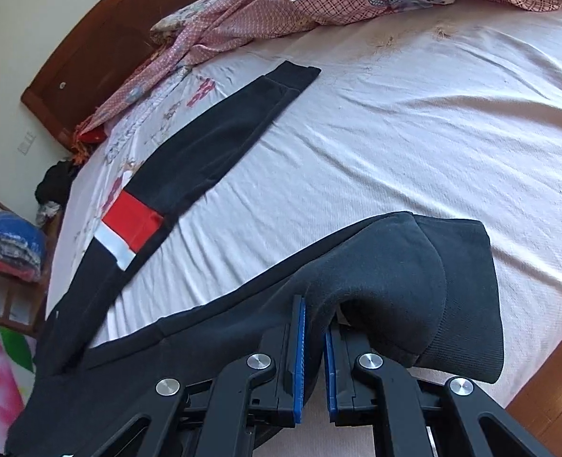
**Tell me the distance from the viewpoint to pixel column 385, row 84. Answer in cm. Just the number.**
30.4

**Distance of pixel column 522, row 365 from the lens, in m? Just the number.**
0.128

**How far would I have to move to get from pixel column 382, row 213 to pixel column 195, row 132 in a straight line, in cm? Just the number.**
36.3

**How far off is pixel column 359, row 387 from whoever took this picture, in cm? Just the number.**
6.9

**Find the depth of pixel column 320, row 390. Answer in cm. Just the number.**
19.2

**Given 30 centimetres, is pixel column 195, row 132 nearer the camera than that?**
No

